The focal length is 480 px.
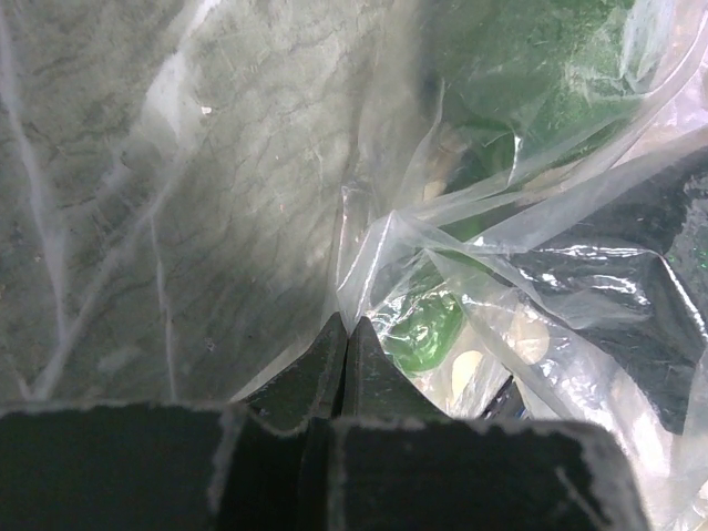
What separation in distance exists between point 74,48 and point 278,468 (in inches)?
3.05

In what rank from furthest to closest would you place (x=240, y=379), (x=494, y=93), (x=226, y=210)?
(x=494, y=93)
(x=240, y=379)
(x=226, y=210)

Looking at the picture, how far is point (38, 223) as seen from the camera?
86 millimetres

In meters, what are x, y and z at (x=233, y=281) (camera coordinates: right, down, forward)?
(-0.031, 0.004, 0.124)

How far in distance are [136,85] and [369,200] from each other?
8.1cm

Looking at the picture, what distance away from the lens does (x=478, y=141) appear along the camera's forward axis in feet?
0.579

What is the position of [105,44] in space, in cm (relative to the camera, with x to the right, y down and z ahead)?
(-4.3, -3.9, 8.5)

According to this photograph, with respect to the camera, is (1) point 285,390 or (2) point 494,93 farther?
(2) point 494,93

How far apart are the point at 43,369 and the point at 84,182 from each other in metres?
0.038

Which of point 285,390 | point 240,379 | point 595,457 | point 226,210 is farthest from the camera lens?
point 240,379

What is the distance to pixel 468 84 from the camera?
0.565 feet

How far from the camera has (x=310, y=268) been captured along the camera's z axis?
0.146 meters

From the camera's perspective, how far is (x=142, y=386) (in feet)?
0.373

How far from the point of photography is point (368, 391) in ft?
0.280

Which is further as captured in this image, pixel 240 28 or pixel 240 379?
pixel 240 379

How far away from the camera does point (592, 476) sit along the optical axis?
31 mm

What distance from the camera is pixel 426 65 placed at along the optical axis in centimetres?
15.7

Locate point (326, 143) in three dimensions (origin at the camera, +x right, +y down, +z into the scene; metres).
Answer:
(-0.008, -0.034, 0.134)

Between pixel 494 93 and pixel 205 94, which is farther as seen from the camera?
pixel 494 93

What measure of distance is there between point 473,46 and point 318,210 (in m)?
0.086

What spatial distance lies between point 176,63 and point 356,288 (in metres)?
0.091

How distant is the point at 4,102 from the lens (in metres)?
0.077
